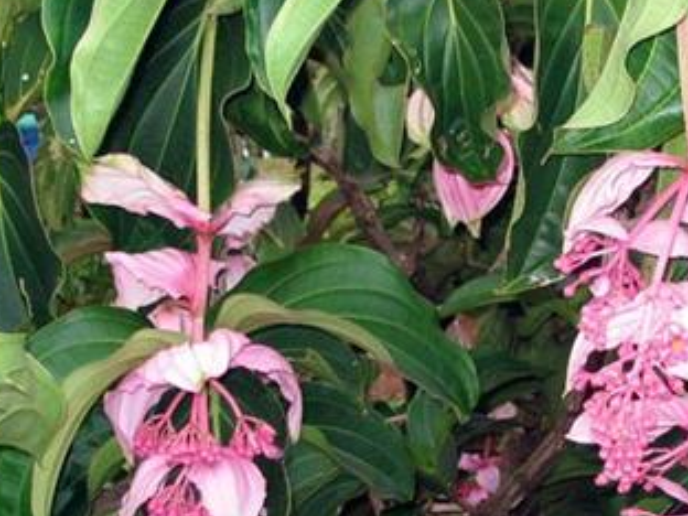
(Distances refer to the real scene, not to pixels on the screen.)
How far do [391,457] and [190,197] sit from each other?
338 millimetres

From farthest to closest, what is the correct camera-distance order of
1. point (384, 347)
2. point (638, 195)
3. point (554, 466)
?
point (554, 466), point (384, 347), point (638, 195)

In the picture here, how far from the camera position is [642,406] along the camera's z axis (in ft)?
2.43

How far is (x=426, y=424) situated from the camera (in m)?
1.48

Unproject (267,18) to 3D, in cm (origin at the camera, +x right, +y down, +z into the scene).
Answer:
(-4, -12, 78)

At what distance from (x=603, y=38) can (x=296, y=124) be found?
565 millimetres

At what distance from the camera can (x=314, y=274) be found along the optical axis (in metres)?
1.16

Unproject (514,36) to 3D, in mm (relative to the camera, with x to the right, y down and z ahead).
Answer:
(142, -184, 1250)

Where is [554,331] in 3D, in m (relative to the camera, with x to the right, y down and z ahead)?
(0.24, 0.08, 1.66)

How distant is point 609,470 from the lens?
0.76 metres

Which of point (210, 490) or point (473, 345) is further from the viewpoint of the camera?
point (473, 345)

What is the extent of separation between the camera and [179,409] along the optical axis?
119 centimetres

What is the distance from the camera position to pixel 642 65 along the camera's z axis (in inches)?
30.1

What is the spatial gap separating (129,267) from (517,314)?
0.67 meters

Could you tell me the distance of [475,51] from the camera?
3.18ft

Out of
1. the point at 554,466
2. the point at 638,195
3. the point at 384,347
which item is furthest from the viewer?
the point at 554,466

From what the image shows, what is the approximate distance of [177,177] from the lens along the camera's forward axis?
3.59 feet

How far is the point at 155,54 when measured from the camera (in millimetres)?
1063

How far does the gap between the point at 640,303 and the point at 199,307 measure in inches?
15.5

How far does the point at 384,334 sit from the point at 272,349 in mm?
88

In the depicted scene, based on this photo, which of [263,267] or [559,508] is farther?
[559,508]

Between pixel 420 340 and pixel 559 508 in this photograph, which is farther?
pixel 559 508

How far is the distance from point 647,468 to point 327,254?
44cm
